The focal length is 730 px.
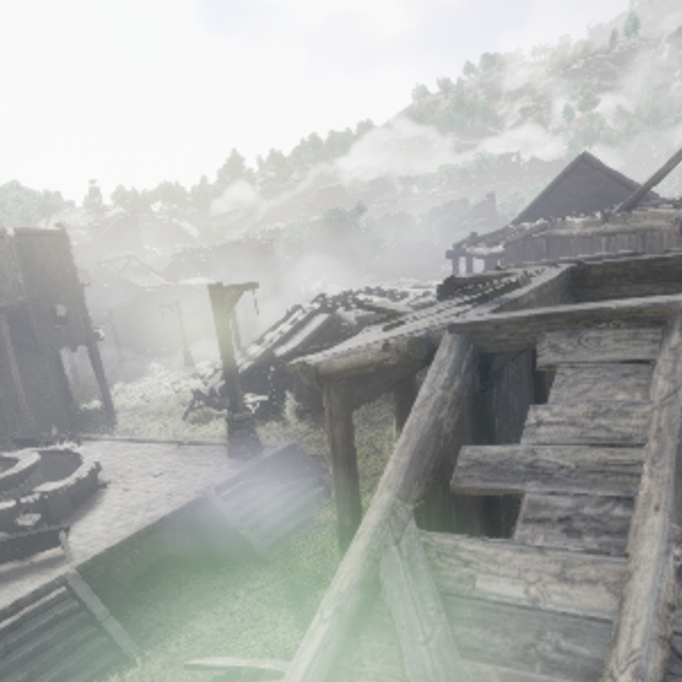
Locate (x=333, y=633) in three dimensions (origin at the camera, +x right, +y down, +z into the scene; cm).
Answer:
(-10, 272, 658)

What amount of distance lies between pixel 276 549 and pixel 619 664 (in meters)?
12.3

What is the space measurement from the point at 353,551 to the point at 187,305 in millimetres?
67322

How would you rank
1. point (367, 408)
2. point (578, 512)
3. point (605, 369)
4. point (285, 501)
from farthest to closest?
point (367, 408) > point (285, 501) > point (605, 369) > point (578, 512)

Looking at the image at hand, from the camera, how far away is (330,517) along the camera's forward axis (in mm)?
18309

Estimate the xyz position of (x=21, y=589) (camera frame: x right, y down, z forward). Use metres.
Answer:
(-6.04, 4.73, 12.63)

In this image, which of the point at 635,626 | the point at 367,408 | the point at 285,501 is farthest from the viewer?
the point at 367,408

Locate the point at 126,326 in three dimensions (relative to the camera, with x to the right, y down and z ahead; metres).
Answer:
(-17.19, -1.01, 55.85)

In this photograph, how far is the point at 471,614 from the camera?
21.0 feet

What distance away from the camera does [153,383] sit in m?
46.6

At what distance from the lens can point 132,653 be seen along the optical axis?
1272 cm

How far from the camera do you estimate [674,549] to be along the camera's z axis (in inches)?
245

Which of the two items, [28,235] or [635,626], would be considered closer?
[635,626]

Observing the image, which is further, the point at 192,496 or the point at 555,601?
the point at 192,496

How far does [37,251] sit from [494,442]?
28.6 metres

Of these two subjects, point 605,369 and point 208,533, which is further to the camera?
point 208,533

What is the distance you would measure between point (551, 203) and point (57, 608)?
37.7 m

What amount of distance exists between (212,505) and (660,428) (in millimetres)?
11690

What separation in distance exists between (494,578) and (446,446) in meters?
2.10

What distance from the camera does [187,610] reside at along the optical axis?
1452cm

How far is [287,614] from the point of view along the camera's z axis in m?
14.0

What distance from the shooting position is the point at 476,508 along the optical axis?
9.45m

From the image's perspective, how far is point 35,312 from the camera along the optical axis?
32373 millimetres
